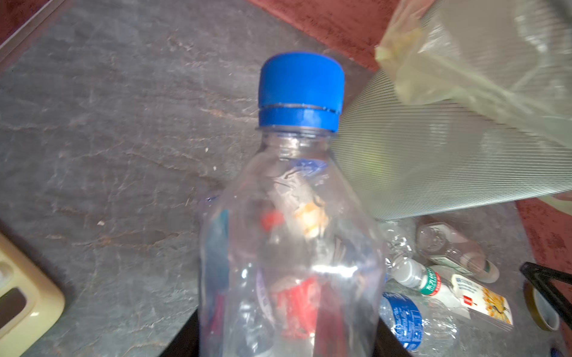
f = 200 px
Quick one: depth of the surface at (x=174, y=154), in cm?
27.6 cm from the camera.
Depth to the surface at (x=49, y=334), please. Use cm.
Roughly 18.0 cm.
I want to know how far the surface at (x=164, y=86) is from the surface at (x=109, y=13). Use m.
Roughly 0.140 m.
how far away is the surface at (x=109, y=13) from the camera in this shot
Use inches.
The surface at (x=109, y=13) sits about 12.1 in away.
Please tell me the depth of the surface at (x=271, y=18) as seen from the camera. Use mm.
Roughly 460 mm from the viewpoint.
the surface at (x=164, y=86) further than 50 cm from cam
No.
